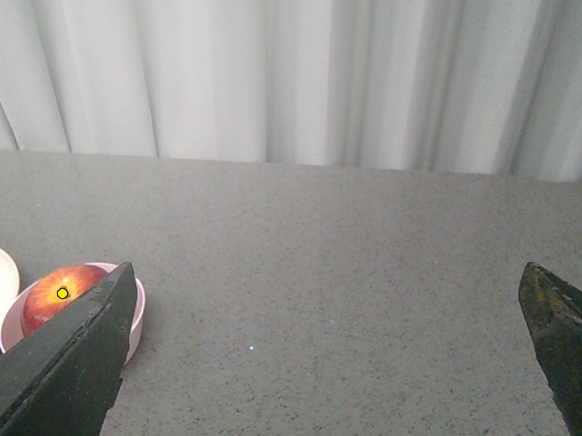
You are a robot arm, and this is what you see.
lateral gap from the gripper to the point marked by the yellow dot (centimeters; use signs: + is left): +19.2
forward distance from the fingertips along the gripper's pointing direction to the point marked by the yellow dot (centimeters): 21.0
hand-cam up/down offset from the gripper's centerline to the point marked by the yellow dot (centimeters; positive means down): +21.7
